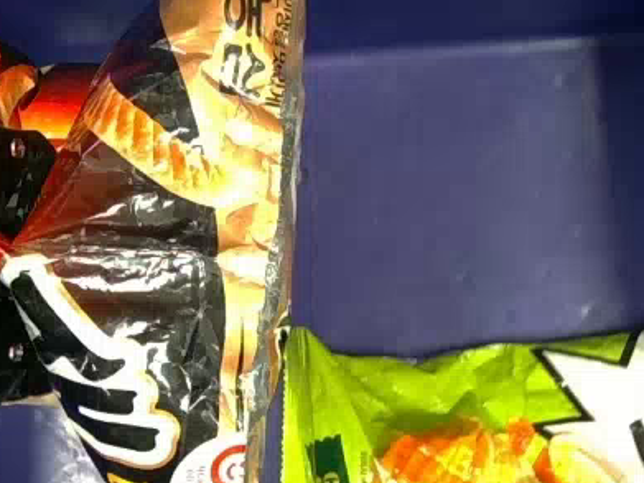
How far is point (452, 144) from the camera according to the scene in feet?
0.889

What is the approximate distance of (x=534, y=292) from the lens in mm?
264

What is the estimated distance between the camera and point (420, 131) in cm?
27.1

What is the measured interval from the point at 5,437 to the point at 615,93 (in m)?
0.288

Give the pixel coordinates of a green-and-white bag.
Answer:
[471, 480]

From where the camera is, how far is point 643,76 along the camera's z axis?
0.901ft

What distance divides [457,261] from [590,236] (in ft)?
0.181

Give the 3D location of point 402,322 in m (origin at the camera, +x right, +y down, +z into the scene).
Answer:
(0.032, 0.033, 0.262)

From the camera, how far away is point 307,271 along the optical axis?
26.3cm

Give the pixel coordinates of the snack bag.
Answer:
(236, 170)

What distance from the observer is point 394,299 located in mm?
263

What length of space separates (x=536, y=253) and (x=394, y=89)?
0.089 m

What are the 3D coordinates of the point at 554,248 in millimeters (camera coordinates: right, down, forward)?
(94, 3, 266)

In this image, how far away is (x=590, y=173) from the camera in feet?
0.885

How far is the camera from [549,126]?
0.272 m
